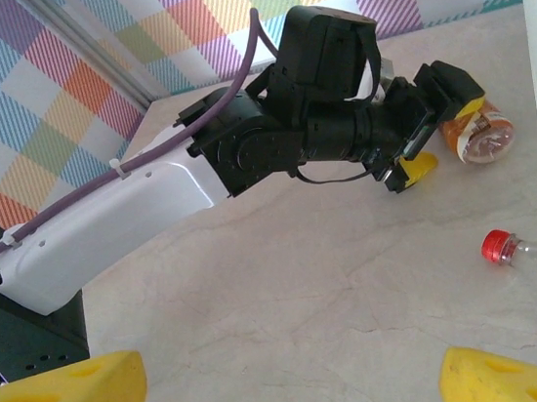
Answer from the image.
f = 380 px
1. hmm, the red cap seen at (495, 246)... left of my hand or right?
right
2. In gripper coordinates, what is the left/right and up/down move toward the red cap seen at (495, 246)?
18.9 centimetres right, 9.9 centimetres down
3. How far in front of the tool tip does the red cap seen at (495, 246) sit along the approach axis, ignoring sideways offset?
23.6 centimetres
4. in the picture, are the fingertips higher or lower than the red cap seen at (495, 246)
lower
